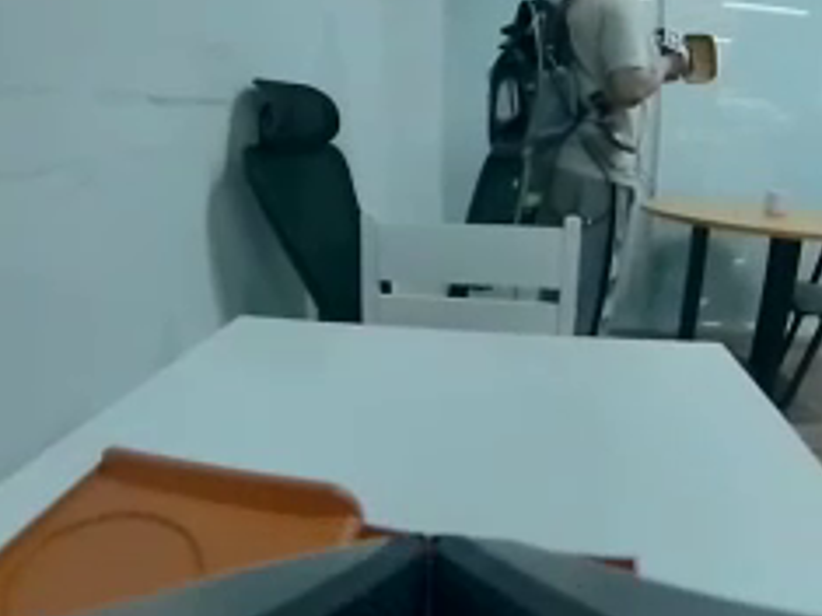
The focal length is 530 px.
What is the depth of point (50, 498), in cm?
29.7
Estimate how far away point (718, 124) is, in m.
2.39
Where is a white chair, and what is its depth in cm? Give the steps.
Pixel: (473, 278)
Opposite edges: (365, 278), (578, 278)
Span in pixels = 578 - 365 = 213 px
Actual span ≈ 35.2 cm
Distance = focal length * actual span / span in pixels = 530 * 35.2 / 213 = 87.6 cm
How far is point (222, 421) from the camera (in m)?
0.42
